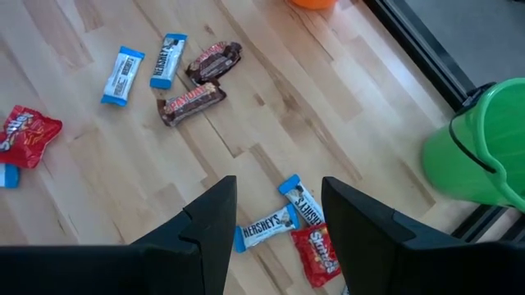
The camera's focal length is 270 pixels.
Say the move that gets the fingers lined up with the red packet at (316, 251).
Right: 6.2 centimeters, then down: 20.0 centimeters.
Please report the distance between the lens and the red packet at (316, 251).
About 35.2 centimeters.
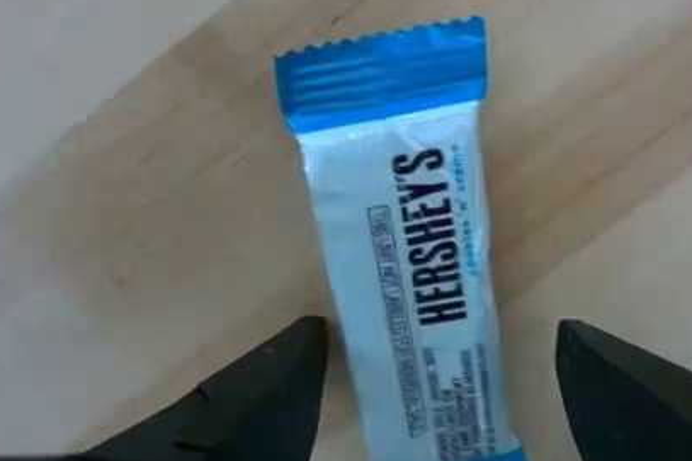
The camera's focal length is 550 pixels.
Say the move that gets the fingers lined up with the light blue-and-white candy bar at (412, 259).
Left: 0.6 centimeters, then up: 2.2 centimeters.
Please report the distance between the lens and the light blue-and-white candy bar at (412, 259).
About 9.2 centimeters.
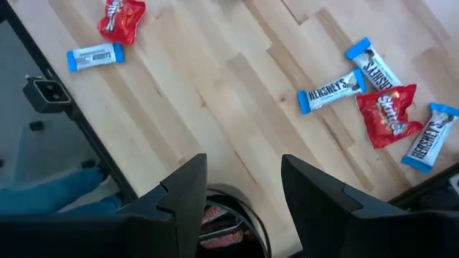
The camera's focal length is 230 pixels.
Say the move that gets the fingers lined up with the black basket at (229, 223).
Left: 0.9 centimeters, then down: 19.0 centimeters.
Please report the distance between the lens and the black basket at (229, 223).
About 33.2 centimeters.
